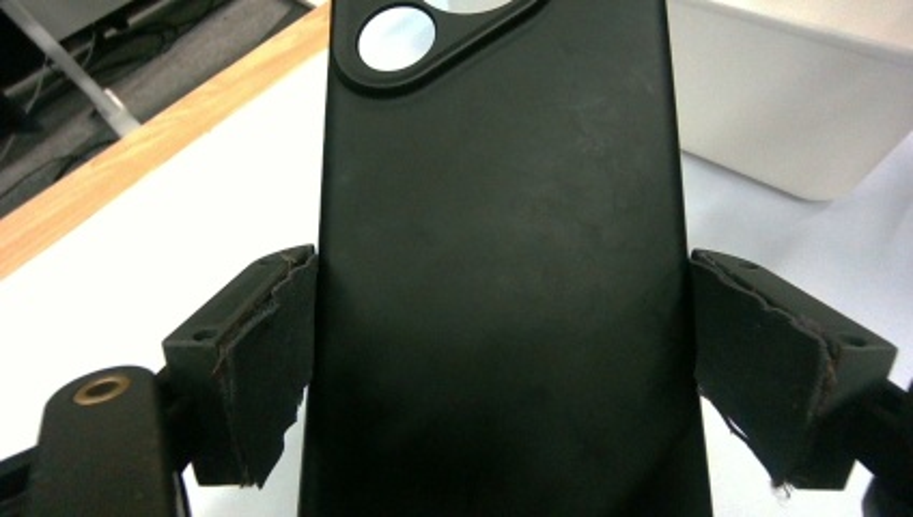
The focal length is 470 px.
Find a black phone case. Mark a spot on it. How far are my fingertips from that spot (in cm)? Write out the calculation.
Where the fingertips would meet: at (496, 290), depth ≈ 11.4 cm
Black phone case: at (502, 399), depth ≈ 9.0 cm
Forward = object depth - fingertip depth = 9.0 - 11.4 = -2.4 cm
Right of the fingertips ≈ -0.1 cm
Down from the fingertips ≈ 2.0 cm
Total distance = sqrt(forward^2 + right^2 + down^2) = sqrt((-2.4)^2 + (-0.1)^2 + 2.0^2) = 3.1 cm
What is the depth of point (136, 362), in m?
0.262
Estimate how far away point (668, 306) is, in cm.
9.0
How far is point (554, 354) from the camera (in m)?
0.091
